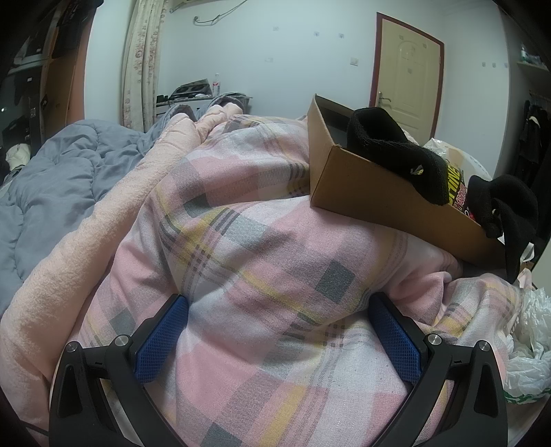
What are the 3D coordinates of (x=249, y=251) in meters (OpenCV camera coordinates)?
(-0.011, 0.006, 0.083)

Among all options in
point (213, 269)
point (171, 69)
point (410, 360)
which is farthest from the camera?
point (171, 69)

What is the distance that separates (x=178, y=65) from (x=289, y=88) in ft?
3.764

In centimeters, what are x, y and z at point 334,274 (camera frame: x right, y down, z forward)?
(2.3, 1.5, 8.2)

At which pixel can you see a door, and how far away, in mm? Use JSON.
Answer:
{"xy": [406, 75], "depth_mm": 1430}

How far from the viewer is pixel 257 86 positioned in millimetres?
1608

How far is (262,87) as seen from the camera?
1.614 meters

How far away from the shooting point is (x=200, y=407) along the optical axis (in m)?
0.058

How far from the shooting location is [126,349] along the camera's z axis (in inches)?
2.10

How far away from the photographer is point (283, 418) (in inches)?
2.12

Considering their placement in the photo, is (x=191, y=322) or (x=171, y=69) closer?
(x=191, y=322)

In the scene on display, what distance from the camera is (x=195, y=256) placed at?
8.8cm

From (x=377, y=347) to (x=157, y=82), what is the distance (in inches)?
78.30

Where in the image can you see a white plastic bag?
(527, 344)

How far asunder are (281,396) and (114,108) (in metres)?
1.688

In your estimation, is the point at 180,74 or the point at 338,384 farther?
the point at 180,74

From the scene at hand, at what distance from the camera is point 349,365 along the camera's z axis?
72mm

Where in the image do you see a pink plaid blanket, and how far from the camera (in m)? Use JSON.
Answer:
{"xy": [258, 248], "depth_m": 0.083}

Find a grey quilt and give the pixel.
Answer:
(62,179)

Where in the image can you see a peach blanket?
[86, 258]

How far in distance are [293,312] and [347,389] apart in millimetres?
39

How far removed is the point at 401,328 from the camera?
0.071 metres

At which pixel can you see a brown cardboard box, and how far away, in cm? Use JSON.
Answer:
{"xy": [378, 192], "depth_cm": 8.8}
